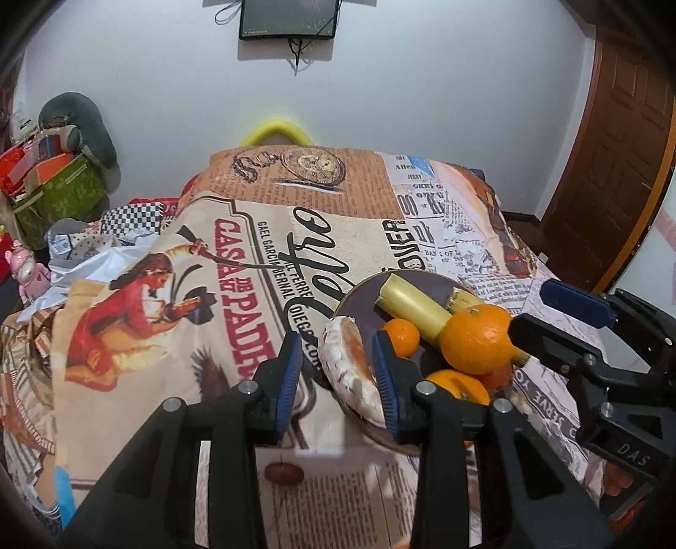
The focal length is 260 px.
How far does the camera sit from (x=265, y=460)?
0.152 metres

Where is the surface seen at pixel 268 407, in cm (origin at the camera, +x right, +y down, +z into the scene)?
(-2.3, 4.3, 7.3)

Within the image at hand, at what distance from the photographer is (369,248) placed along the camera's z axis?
1.191ft

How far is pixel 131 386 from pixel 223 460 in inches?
7.51

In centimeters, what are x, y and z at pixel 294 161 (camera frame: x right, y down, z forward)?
(-8.4, -20.8, 45.4)

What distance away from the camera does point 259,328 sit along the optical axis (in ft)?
0.750

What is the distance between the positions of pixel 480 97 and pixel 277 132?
112.6cm

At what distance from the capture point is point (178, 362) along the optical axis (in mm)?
185

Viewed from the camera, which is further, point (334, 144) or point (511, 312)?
point (334, 144)

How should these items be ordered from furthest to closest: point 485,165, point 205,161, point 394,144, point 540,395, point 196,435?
1. point 485,165
2. point 394,144
3. point 205,161
4. point 540,395
5. point 196,435

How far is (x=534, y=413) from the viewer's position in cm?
19.4

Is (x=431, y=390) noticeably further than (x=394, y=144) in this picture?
No

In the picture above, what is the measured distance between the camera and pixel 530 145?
4.240 ft

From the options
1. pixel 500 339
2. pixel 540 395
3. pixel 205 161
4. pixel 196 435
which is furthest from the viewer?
pixel 205 161

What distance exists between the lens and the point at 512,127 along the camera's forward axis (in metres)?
1.196

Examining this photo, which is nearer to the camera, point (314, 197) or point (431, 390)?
point (431, 390)

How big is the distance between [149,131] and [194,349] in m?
1.278

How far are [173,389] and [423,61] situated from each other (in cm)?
144.8

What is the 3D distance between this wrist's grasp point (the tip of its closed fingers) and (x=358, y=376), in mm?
61

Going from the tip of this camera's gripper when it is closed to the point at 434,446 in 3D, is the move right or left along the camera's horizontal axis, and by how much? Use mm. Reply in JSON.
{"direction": "right", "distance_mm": 25}

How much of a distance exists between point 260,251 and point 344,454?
25.1 cm

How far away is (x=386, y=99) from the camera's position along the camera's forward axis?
41.01 inches

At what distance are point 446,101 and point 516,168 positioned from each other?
0.794 m

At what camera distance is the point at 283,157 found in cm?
45.2

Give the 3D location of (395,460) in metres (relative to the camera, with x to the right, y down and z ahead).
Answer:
(0.044, 0.148, 0.162)

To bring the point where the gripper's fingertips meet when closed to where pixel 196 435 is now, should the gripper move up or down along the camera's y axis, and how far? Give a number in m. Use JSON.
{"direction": "down", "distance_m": 0.017}

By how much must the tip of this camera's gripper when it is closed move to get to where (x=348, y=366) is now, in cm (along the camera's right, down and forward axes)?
(0.7, 3.3, 4.6)
